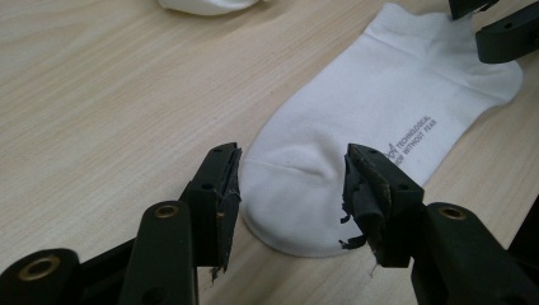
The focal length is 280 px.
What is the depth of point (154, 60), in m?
0.154
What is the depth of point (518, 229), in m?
0.133
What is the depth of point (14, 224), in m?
0.112
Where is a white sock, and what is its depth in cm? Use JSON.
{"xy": [395, 98], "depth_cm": 15.8}
